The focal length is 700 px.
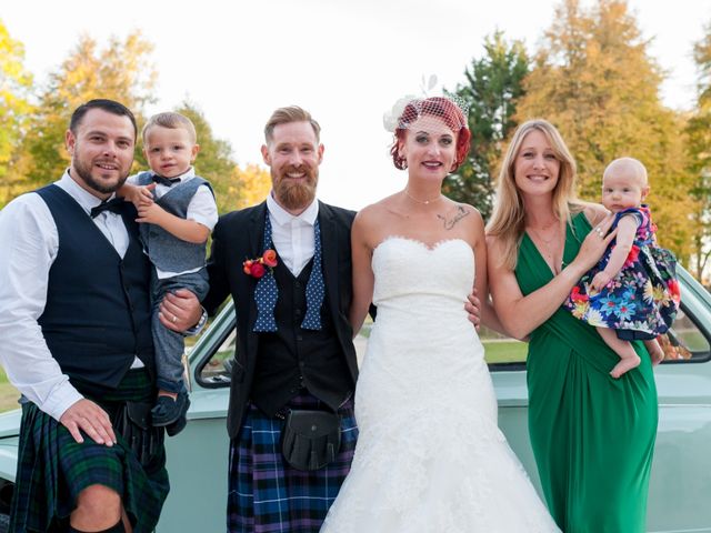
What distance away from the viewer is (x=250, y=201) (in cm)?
2709

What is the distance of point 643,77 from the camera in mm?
21438

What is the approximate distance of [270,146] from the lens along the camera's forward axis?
10.2 ft

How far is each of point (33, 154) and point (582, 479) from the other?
21.1 m

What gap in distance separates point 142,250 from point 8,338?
0.63 meters

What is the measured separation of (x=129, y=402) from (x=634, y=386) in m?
1.99

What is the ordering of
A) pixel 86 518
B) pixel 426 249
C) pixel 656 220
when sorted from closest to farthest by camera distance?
pixel 86 518
pixel 426 249
pixel 656 220

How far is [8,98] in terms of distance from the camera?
19688mm

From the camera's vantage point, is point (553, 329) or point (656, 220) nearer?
point (553, 329)

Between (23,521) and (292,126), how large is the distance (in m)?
1.88

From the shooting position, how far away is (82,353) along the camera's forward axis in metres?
2.61

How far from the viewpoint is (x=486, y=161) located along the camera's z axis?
29125 mm

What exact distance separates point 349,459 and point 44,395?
4.22 feet

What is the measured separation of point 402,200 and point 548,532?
58.7 inches

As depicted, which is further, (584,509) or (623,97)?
(623,97)

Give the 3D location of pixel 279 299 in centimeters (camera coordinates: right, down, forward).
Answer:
(-32, 14, 300)

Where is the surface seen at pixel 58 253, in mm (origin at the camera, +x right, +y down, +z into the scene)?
(-1091, -47, 2588)

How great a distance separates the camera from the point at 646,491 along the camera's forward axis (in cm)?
281

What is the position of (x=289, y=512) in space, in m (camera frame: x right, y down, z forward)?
(-0.28, 1.05, 3.02)

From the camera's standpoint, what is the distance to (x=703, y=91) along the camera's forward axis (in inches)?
861

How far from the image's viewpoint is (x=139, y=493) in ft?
8.79

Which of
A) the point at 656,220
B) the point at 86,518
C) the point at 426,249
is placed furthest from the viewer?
the point at 656,220
